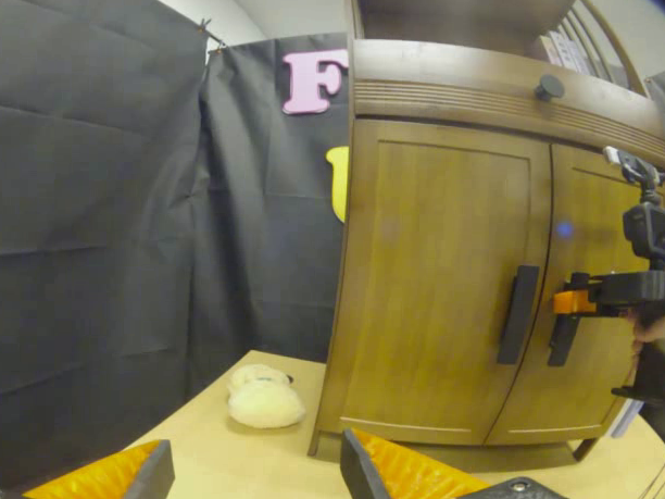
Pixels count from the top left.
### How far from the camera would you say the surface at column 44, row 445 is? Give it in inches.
28.3

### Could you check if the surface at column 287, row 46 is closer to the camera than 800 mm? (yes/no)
No.

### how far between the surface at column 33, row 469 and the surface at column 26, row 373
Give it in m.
0.457

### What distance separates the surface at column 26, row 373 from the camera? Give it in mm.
728

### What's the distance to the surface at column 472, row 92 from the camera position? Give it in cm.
41.9

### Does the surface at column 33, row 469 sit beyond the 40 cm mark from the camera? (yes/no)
Yes.

